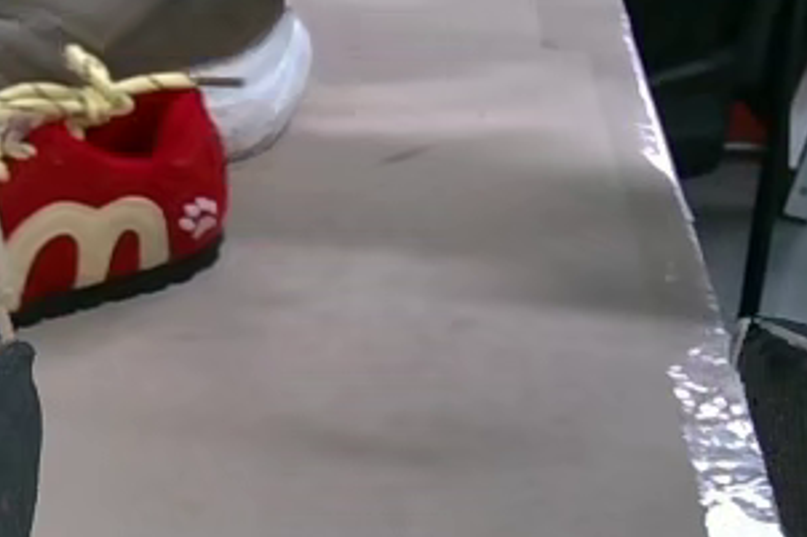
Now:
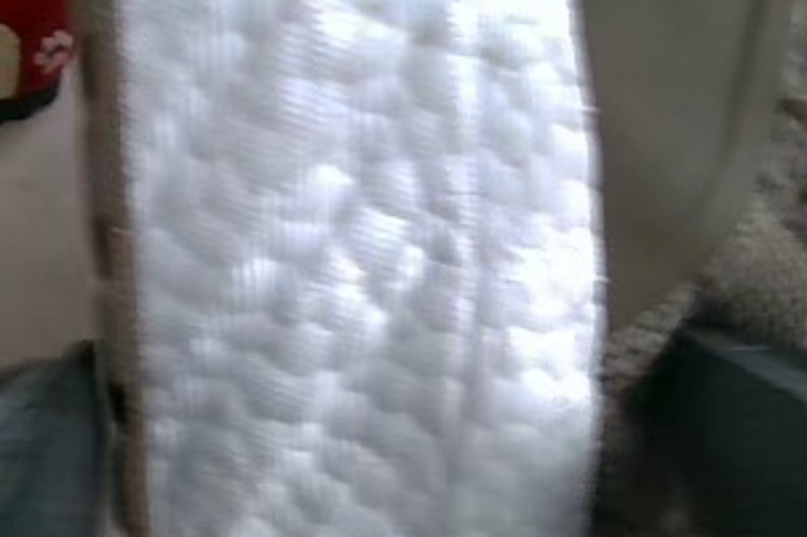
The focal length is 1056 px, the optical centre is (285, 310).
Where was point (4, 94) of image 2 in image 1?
[159, 260]
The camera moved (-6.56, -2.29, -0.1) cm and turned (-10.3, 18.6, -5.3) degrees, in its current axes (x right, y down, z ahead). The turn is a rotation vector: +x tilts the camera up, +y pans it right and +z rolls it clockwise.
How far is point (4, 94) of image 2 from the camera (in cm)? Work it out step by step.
In image 1: (159, 260)
Lens distortion: small
Corrected for the turn = (159, 260) rotated by (10.3, -18.6, 5.3) degrees = (-210, 19)
Disparity in x = -210 − 4 = -214 px
Pixels from centre = -210 − 285 = -495 px
Depth = (focal length × move right − pixels from centre × move ahead) ÷ disparity = (1056 × (-6.56) − (-495) × (-0.1)) ÷ (-214) = (-6927.36 − 49.5) ÷ (-214) = -6976.86 ÷ (-214) = 32.6 cm
